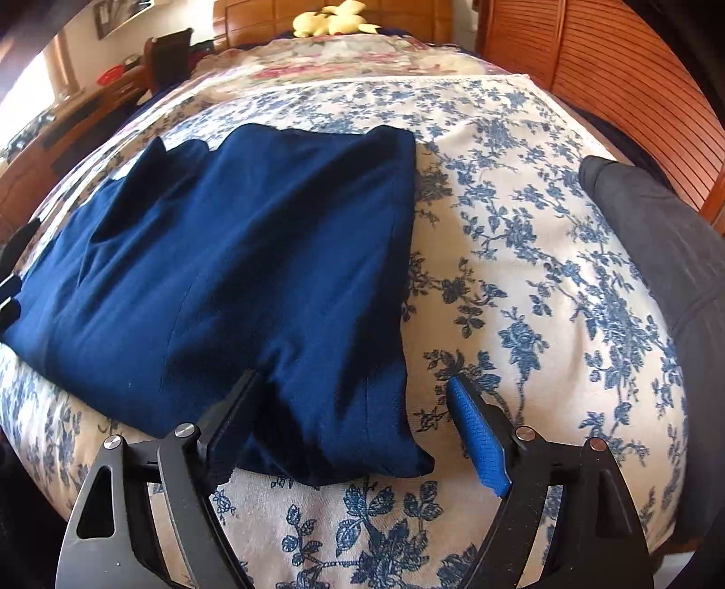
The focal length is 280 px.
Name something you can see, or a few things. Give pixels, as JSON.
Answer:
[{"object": "dark grey garment", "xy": [671, 254]}]

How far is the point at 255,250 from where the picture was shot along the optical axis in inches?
5.91

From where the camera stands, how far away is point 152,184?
23.2 cm

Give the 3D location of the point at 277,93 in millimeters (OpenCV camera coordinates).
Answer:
(-165, -444, 462)

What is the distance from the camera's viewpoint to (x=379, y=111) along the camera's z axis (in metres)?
0.351

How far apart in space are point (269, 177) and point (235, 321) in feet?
0.458

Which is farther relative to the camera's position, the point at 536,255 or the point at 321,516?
the point at 536,255

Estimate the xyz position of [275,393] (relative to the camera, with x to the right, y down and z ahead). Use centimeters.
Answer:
(-3.3, 3.9, 11.0)

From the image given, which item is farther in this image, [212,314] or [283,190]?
[283,190]

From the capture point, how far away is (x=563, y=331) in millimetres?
138

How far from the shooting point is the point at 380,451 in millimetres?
90

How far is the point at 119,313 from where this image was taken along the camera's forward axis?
14.3 centimetres

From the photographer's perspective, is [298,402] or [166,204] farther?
[166,204]

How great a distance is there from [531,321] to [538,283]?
0.124 feet

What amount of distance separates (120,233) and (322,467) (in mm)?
276

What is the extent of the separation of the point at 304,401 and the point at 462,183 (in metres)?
0.240

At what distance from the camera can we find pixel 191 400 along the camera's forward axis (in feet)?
0.362

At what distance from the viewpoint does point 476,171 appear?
252 mm
